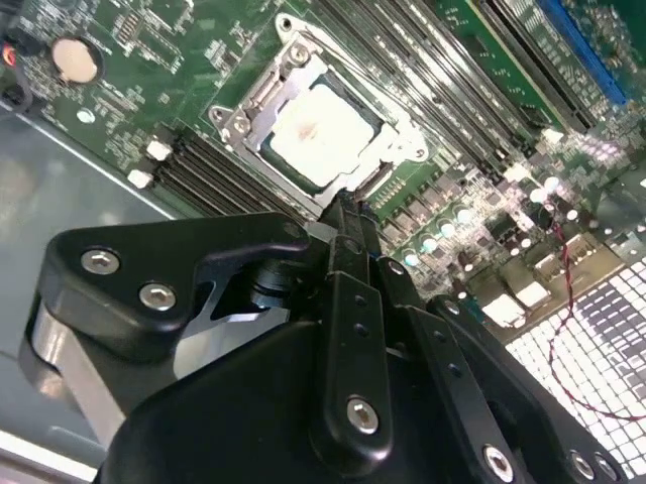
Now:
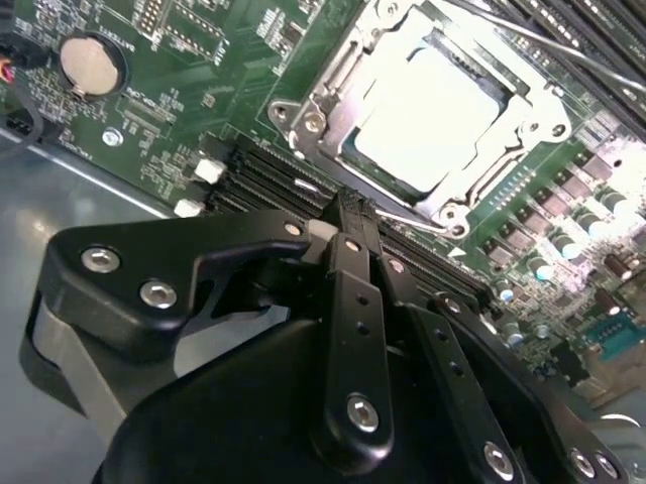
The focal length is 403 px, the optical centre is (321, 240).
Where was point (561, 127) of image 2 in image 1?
[422, 151]
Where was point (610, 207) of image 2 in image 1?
[457, 214]
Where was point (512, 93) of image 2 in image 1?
[384, 122]
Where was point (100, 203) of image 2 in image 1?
[70, 166]
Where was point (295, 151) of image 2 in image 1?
[226, 144]
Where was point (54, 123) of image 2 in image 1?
[39, 99]
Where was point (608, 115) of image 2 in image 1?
[453, 147]
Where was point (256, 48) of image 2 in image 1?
[204, 66]
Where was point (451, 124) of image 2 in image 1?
[340, 139]
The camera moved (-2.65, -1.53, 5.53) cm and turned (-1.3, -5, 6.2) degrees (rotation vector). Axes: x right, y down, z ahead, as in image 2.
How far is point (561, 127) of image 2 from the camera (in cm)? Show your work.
In image 1: (422, 151)
Lens distortion: small
Corrected for the turn = (422, 151) rotated by (1.3, 5, -6.2) degrees = (450, 126)
Parallax in x = 450 - 561 = -111 px
Pixels from centre = 450 - 321 = 129 px
Depth = (focal length * move right - pixels from centre * move ahead) / parallax = (403 * (-2.65) - 129 * 5.53) / (-111) = (-1067.95 - 713.37) / (-111) = -1781.32 / (-111) = 16.0 cm
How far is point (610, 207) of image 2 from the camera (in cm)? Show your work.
In image 1: (457, 214)
Lens distortion: small
Corrected for the turn = (457, 214) rotated by (1.3, 5, -6.2) degrees = (493, 187)
Parallax in x = 493 - 610 = -117 px
Pixels from centre = 493 - 321 = 172 px
Depth = (focal length * move right - pixels from centre * move ahead) / parallax = (403 * (-2.65) - 172 * 5.53) / (-117) = (-1067.95 - 951.16) / (-117) = -2019.11 / (-117) = 17.3 cm
